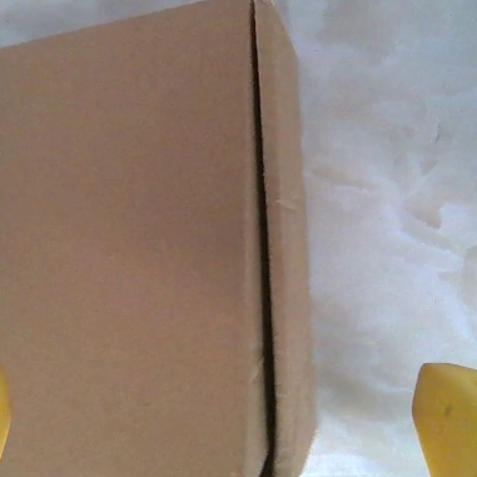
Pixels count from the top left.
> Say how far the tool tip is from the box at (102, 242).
74 mm.
